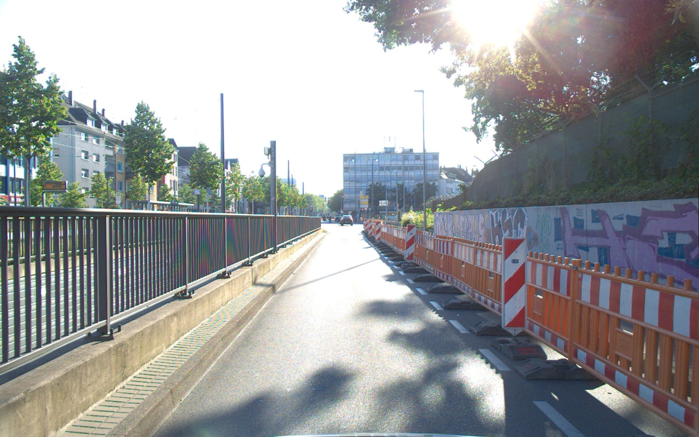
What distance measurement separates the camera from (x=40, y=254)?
3.74 metres

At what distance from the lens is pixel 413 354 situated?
261 inches

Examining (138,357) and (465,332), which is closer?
(138,357)

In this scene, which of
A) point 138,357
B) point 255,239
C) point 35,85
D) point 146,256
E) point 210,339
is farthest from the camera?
point 35,85

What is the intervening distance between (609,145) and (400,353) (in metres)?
10.6

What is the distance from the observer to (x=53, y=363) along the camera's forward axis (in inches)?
150

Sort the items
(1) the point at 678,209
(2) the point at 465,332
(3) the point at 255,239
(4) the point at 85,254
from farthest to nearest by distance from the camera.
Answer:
(3) the point at 255,239, (1) the point at 678,209, (2) the point at 465,332, (4) the point at 85,254

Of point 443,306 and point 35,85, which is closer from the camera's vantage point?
point 443,306

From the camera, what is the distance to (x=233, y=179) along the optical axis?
149 feet

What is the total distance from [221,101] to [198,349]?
126ft

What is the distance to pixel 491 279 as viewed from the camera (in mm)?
9321

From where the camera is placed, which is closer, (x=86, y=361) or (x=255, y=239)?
(x=86, y=361)

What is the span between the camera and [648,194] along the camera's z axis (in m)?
10.1

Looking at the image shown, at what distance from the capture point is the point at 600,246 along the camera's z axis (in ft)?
37.6

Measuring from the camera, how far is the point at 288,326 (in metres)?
8.16

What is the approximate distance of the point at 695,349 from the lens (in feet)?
13.0

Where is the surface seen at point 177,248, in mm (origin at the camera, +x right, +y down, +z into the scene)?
(-2075, 372, 6881)

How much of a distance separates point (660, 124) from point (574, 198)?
228 centimetres

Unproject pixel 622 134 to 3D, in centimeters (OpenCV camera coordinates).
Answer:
(627, -180, 1381)

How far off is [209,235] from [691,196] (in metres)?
6.98

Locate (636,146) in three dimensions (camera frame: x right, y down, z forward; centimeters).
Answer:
(640, -147, 1337)

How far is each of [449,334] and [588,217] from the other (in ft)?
18.6

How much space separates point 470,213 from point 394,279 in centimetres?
939
